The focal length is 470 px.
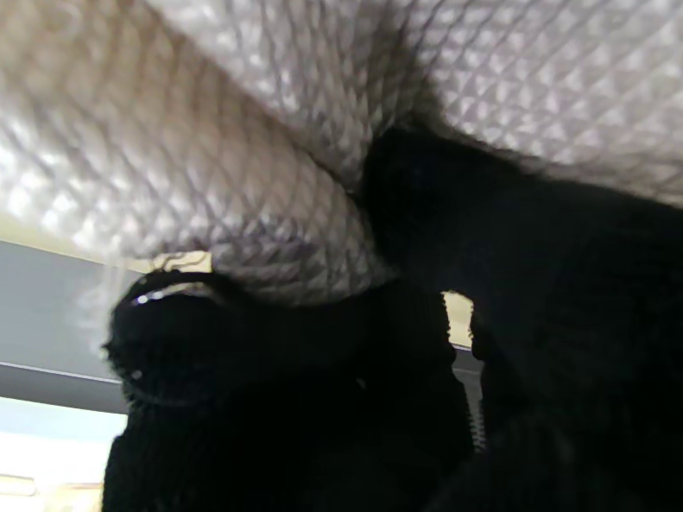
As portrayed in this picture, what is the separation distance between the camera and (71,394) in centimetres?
43.8

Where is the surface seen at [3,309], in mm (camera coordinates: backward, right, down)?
(-455, -303, 48)

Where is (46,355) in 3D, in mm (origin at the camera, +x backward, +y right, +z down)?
(-447, -261, 88)

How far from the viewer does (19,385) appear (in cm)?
43.3

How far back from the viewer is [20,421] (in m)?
0.415

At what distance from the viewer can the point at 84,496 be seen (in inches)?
16.57

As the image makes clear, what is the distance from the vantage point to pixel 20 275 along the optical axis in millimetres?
466

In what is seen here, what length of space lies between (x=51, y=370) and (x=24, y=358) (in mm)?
25

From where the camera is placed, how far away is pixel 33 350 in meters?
0.447

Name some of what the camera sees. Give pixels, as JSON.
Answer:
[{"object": "cloth", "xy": [262, 92]}]

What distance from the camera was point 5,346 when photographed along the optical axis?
44.4 centimetres

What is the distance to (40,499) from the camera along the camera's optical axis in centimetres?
42.0
